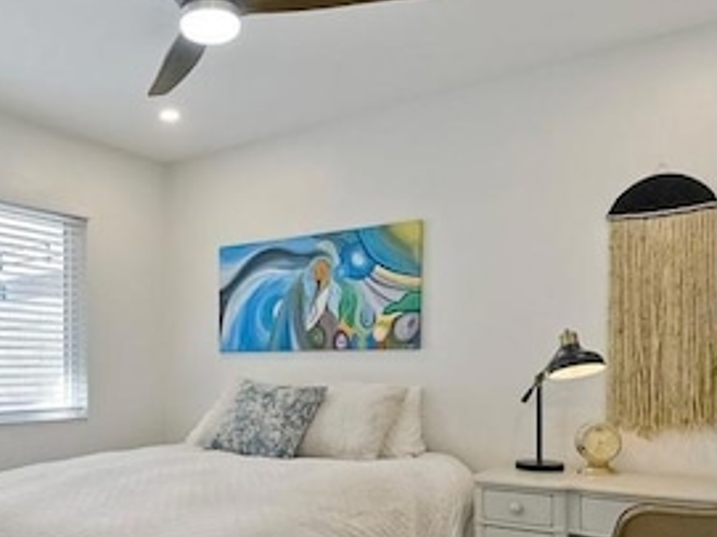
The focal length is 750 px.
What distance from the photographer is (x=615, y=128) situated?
3.33 m

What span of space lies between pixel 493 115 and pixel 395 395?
1343 millimetres

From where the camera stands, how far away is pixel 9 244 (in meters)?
3.59

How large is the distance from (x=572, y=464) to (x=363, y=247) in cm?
140

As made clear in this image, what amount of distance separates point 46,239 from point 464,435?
235cm

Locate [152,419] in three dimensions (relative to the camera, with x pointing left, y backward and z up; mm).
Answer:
(1253, -4318, -916)

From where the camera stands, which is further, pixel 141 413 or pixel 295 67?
pixel 141 413

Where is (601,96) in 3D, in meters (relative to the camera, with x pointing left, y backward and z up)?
(-0.96, -3.35, 0.69)

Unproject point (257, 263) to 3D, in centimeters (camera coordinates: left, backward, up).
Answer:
(58, -414, 2)

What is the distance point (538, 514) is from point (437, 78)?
1929 mm

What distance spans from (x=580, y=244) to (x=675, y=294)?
0.42m

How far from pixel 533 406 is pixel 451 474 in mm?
496

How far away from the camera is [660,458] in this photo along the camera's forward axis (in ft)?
10.1

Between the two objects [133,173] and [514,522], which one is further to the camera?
[133,173]

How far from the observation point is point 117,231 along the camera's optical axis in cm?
420

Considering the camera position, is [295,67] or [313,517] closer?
[313,517]

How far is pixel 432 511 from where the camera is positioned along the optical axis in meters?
2.86

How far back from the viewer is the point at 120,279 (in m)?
4.19

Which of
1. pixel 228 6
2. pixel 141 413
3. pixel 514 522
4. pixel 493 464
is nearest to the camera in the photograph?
pixel 228 6

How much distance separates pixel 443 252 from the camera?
3.65 metres

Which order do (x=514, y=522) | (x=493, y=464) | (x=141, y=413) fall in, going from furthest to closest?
(x=141, y=413), (x=493, y=464), (x=514, y=522)

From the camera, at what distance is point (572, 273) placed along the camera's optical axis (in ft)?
10.9

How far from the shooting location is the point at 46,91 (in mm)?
3339
